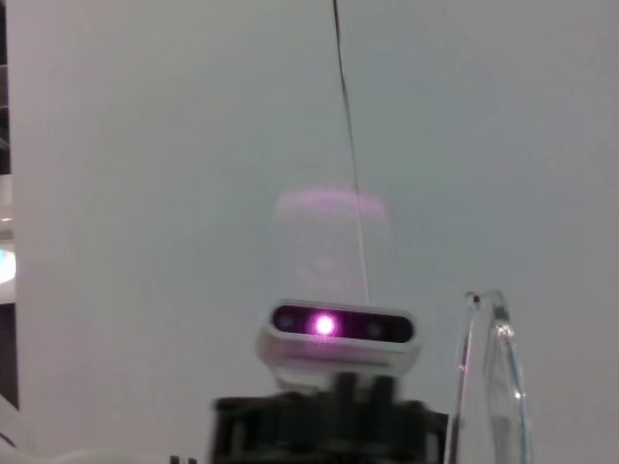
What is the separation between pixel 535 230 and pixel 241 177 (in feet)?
1.186

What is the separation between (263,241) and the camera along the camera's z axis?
2.705 feet

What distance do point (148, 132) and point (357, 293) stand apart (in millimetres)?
322

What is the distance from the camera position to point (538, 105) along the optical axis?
83.7cm

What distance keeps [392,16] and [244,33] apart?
0.184 meters

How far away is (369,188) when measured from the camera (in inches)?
32.64

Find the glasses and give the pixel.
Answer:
[496, 394]

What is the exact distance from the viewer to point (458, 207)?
0.824 meters

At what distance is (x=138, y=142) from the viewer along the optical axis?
0.851 meters

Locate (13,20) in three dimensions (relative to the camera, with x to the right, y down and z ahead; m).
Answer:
(-0.372, -0.266, 0.884)

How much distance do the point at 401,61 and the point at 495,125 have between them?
0.458ft

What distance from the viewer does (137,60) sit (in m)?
0.864

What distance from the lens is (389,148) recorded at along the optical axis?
834 millimetres

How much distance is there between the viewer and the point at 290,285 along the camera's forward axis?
0.815 metres

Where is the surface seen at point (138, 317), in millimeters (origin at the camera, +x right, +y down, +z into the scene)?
(-201, 101, 818)
